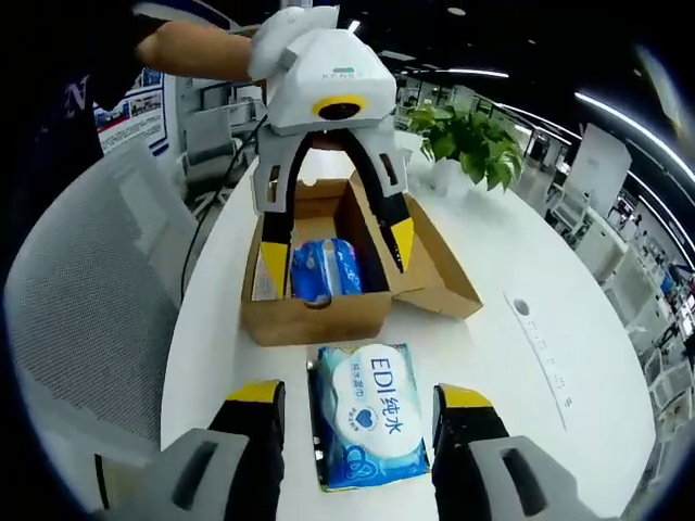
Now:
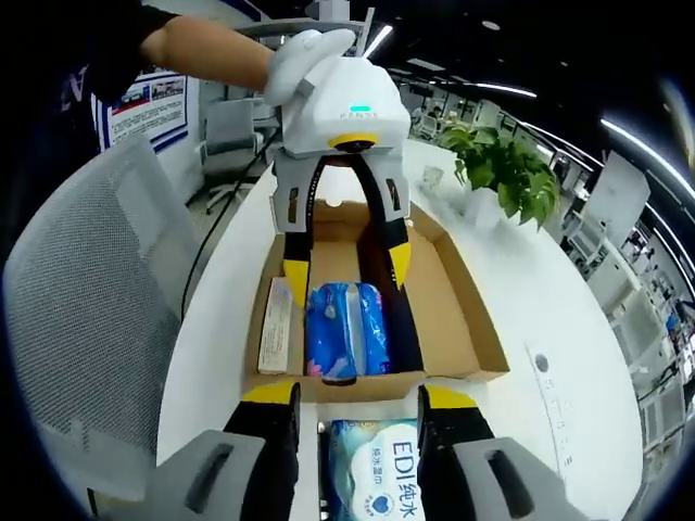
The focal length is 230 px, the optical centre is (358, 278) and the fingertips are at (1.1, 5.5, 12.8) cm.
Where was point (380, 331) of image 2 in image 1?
[354, 275]
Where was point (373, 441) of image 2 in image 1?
[351, 357]
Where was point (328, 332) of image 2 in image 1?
[309, 279]
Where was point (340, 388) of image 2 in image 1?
[319, 311]
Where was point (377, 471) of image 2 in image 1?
[358, 384]
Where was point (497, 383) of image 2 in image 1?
[475, 321]
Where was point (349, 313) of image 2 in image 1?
[326, 262]
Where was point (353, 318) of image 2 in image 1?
[330, 266]
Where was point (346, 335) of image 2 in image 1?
[324, 277]
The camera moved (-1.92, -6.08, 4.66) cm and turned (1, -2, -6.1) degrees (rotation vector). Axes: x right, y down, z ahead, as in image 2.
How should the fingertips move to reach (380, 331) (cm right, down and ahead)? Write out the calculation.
In image 1: (354, 275)
Lens distortion: small
With the camera's turn undone = (354, 275) rotated by (-1, 2, 6.1) degrees = (362, 279)
Parallax in y = 279 − 331 = -52 px
Pixels from centre = 279 − 278 = 1 px
Depth = (focal length × move down − pixels from centre × move ahead) ÷ parallax = (230 × (-6.08) − 1 × 4.66) ÷ (-52) = (-1398.4 − 4.66) ÷ (-52) = -1403.06 ÷ (-52) = 27.0 cm
Right of the camera ≈ 2.6 cm
Down from the camera ≈ 6.4 cm
Offset = (right, down, depth) − fingertips = (2.6, 6.4, 27.0) − (1.1, 5.5, 12.8) = (1.5, 0.9, 14.2) cm
Would the fingertips close on that exact spot? no
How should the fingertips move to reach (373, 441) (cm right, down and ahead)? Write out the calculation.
In image 1: (351, 357)
Lens distortion: too large to triangulate
Estimated depth ≈ 15.9 cm
Right of the camera ≈ 1.2 cm
Down from the camera ≈ 13.8 cm
Offset = (right, down, depth) − fingertips = (1.2, 13.8, 15.9) − (1.1, 5.5, 12.8) = (0.1, 8.3, 3.1) cm
Would the fingertips close on that exact spot? no
